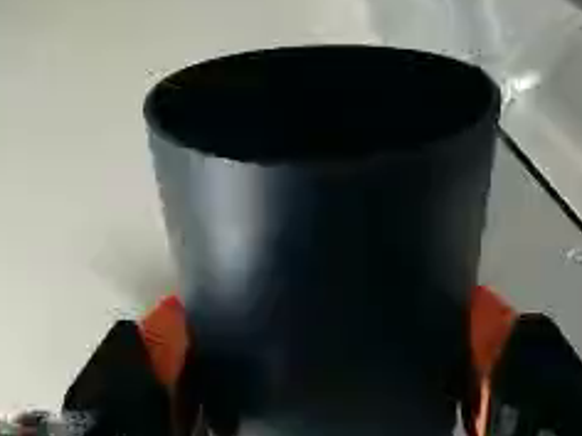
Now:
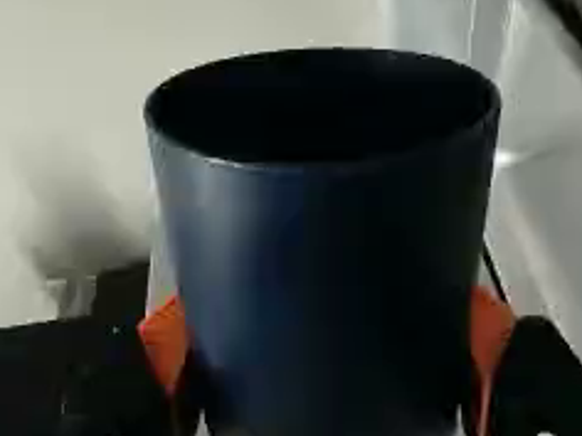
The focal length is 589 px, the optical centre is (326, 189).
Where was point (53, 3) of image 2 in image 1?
[57, 114]
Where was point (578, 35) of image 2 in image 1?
out of view
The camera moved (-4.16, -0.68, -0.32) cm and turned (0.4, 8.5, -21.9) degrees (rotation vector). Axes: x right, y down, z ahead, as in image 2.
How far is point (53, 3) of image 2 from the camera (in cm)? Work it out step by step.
Match in image 1: (57, 114)
Lens distortion: small
Corrected for the turn = (57, 114) rotated by (-0.4, -8.5, 21.9) degrees = (-2, -7)
Disparity in x = -2 - 53 = -55 px
Pixels from centre = -2 - 326 = -328 px
Depth = (focal length × move right - pixels from centre × move ahead) / disparity = (589 × (-4.16) - (-328) × (-0.32)) / (-55) = (-2450.24 - 104.96) / (-55) = -2555.2 / (-55) = 46.5 cm
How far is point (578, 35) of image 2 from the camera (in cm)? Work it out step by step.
Match in image 1: out of view, so can't triangulate
Depth ≈ 35.9 cm
